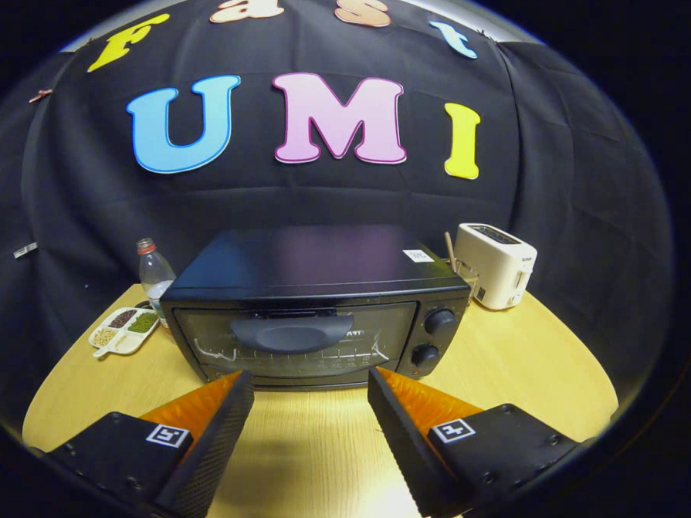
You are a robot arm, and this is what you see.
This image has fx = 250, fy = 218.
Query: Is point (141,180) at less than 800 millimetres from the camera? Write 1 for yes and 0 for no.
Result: 1
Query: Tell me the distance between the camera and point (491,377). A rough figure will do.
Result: 317 millimetres
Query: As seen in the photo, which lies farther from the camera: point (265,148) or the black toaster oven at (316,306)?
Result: Point (265,148)
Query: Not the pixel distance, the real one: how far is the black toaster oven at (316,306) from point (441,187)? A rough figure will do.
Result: 648 millimetres
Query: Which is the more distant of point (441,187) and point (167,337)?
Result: Point (441,187)
